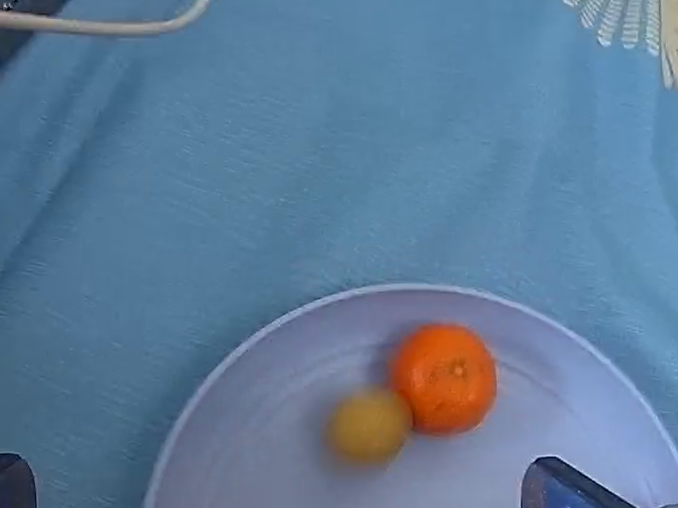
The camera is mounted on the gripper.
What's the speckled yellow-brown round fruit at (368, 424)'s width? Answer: 2.6 centimetres.
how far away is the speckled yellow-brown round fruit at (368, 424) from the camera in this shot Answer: 23.8 centimetres.
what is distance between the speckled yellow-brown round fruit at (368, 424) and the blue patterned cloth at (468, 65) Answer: 20.5 centimetres.
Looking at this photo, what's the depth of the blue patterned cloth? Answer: 35.6 centimetres.
